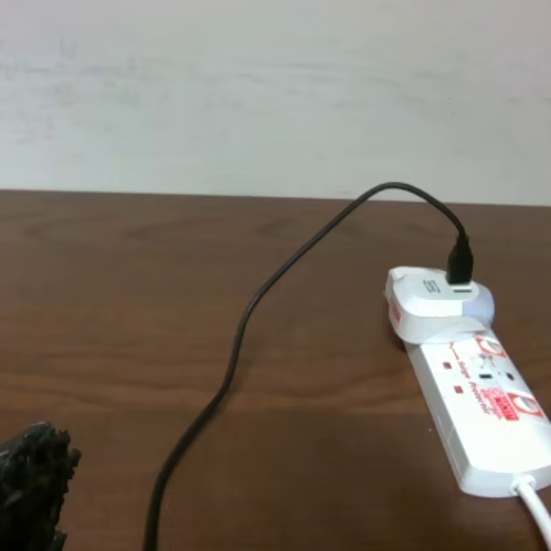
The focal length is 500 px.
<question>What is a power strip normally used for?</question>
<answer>Powering several electrical devices.</answer>
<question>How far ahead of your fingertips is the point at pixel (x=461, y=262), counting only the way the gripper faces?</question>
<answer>approximately 0.251 metres</answer>
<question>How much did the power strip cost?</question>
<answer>Can't tell from the photo.</answer>
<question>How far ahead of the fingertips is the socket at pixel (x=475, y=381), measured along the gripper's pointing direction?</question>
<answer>approximately 0.185 metres</answer>
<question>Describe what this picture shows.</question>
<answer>A white power strip with a white adapter and a black cable plugged into it lies on a brown wood-grain surface against a pale wall, with part of a dark gripper at the lower left.</answer>
